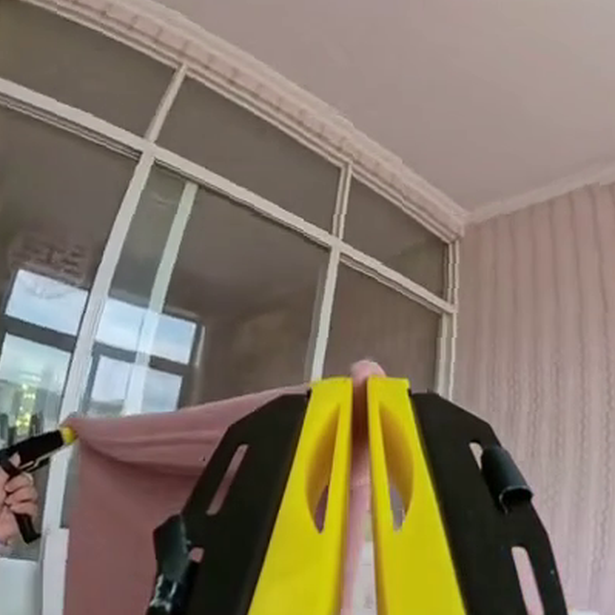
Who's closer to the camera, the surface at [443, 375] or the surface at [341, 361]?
surface at [341, 361]

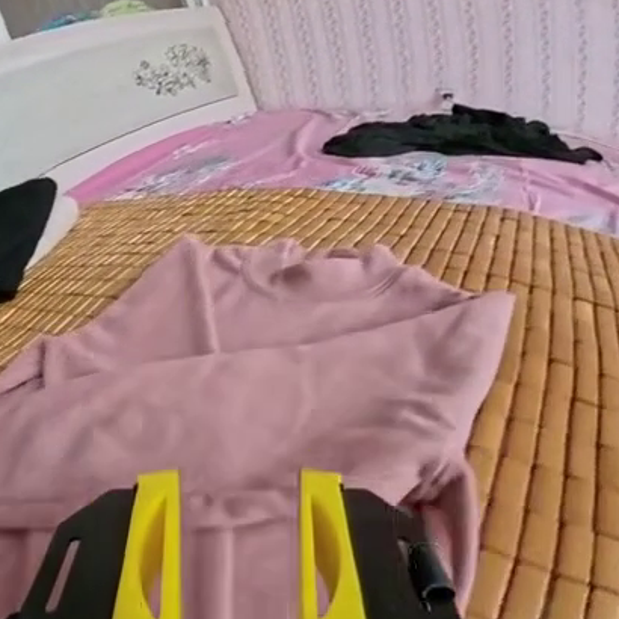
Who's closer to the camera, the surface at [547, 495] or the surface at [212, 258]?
surface at [547, 495]

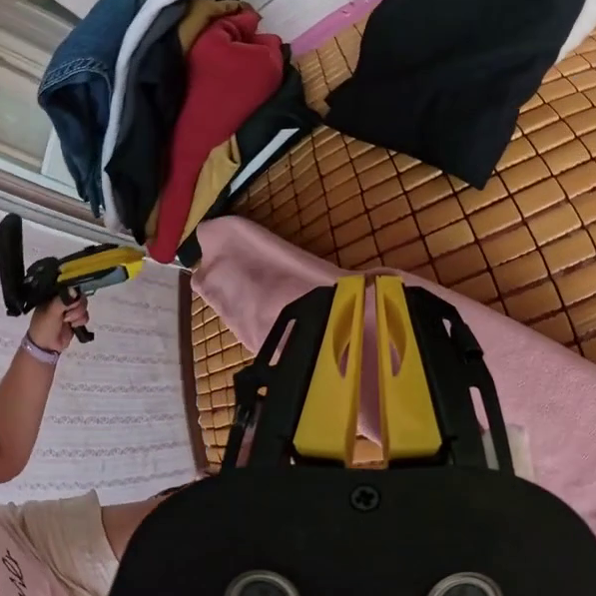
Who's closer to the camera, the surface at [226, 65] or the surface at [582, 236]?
surface at [582, 236]

